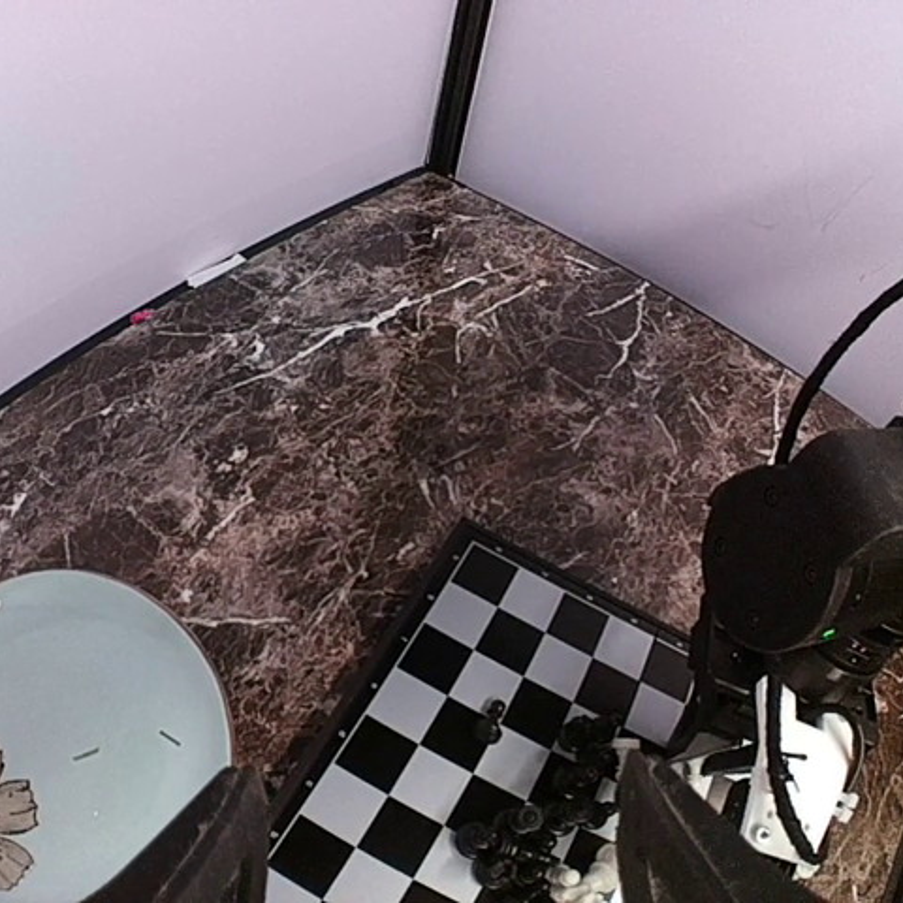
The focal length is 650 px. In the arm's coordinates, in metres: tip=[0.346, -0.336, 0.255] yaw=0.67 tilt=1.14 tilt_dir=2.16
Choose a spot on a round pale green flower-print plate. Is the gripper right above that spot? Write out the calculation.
Round pale green flower-print plate: pixel (64, 723)
Where the gripper would land: (362, 878)
Offset right in the image ≈ -0.162 m
Offset up in the image ≈ 0.062 m
Image right, in the arm's axes = (cos(yaw), sin(yaw)) = (cos(0.67), sin(0.67)) = (0.784, 0.621)
Image up, in the arm's axes = (-sin(yaw), cos(yaw)) = (-0.621, 0.784)
Move = offset right × image right + offset up × image up = -0.162 × (0.784, 0.621) + 0.062 × (-0.621, 0.784) = (-0.166, -0.052) m
New position = tip + move = (0.346, -0.336) + (-0.166, -0.052) = (0.180, -0.388) m
Length of the move = √((-0.166)² + (-0.052)²) = 0.174 m
Lined up (within 0.02 m)? 0.174 ≥ 0.02, so no
